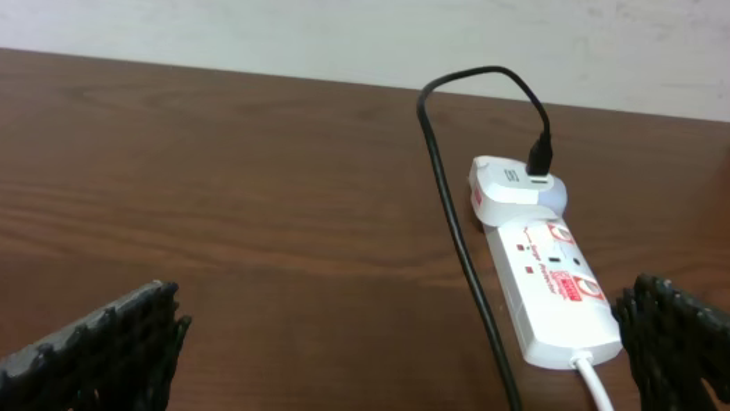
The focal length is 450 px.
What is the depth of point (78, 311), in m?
0.268
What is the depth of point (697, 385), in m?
0.077
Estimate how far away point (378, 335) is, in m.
0.276
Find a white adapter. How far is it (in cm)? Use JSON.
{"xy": [558, 307], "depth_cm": 27.5}
